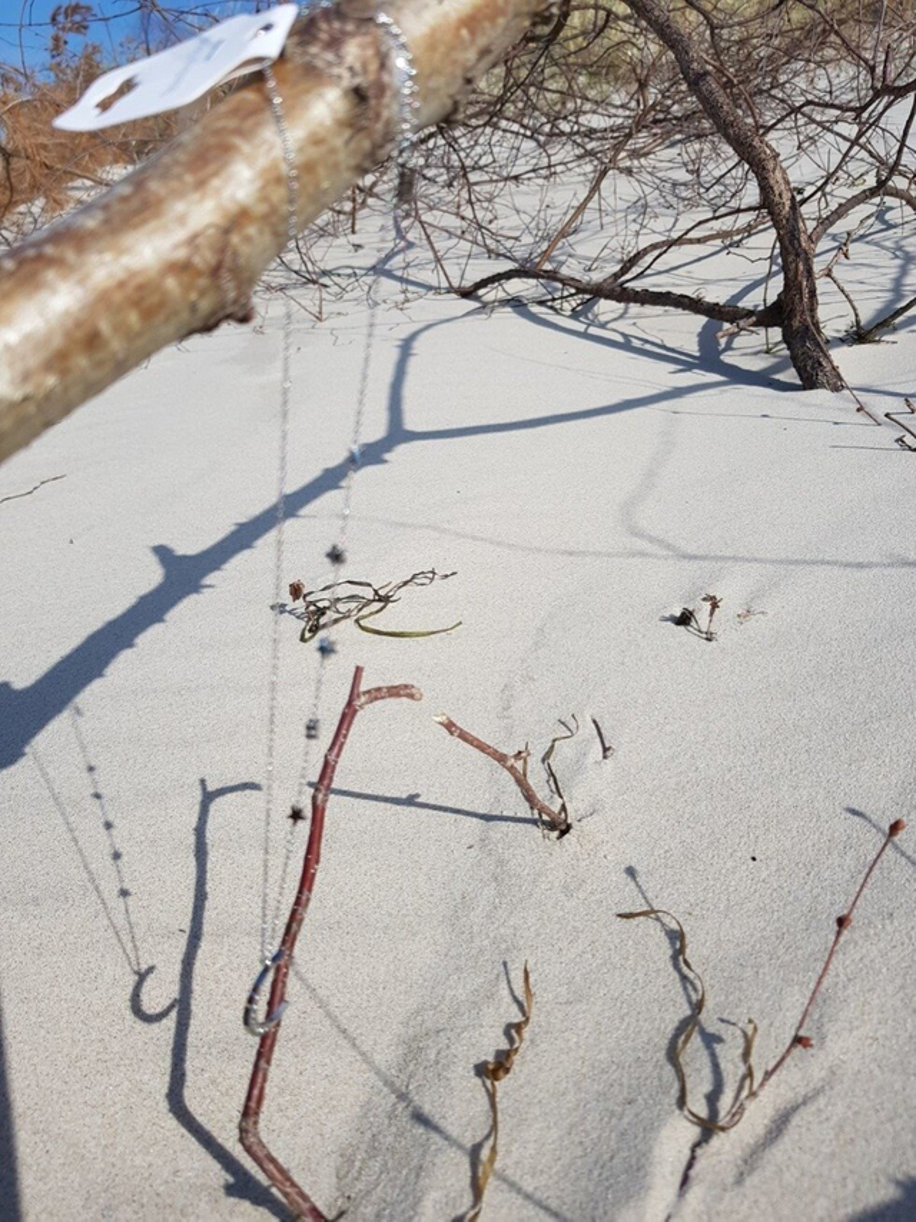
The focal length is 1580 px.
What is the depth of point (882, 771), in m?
0.652
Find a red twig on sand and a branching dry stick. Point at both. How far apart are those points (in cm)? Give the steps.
Red twig on sand: at (511, 770), depth ≈ 61.9 cm
Branching dry stick: at (797, 1036), depth ≈ 52.9 cm
Gap across the image ≈ 12.3 cm
Depth gap = 61.9 − 52.9 = 9.0 cm
Distance = √(gap across the image² + depth gap²) = √(12.3² + 9.0²) = 15.2 cm
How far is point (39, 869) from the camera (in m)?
0.656
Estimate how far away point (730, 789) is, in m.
0.663
